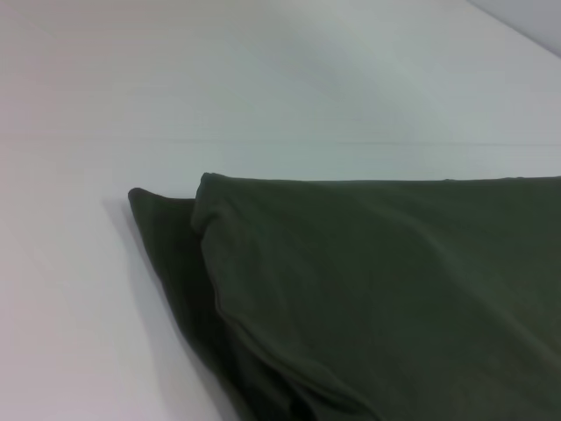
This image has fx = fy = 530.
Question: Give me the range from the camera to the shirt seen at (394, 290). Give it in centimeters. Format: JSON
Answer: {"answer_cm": 31.9}

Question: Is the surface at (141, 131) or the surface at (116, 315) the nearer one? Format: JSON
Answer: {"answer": "surface at (116, 315)"}

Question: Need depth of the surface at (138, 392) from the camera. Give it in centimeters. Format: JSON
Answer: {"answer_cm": 22.4}

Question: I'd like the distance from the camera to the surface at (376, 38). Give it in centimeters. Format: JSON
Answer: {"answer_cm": 73.7}

